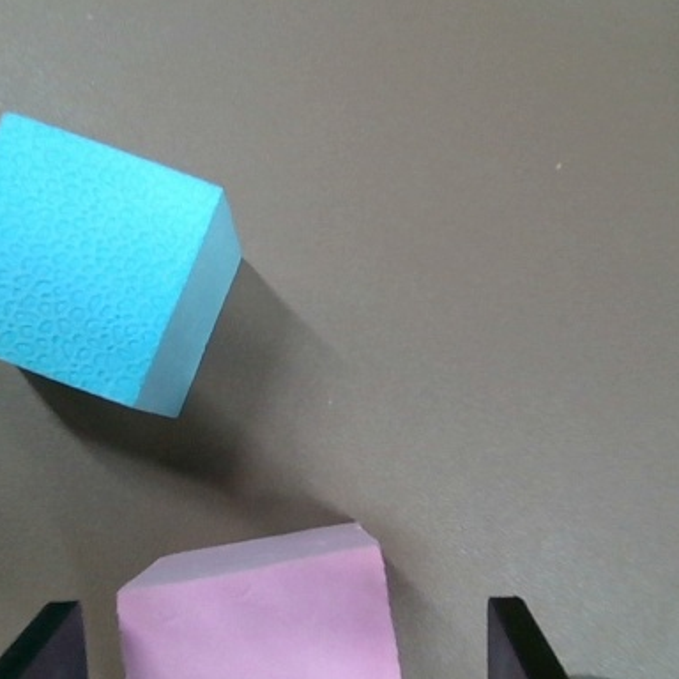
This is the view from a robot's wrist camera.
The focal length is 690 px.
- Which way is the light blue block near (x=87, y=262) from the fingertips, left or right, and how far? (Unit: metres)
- 0.048m left.
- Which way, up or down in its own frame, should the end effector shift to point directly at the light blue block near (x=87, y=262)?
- Up.
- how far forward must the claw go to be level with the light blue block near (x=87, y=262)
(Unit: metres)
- 0.011m.
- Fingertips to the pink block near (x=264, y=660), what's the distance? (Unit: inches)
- 0.5in.
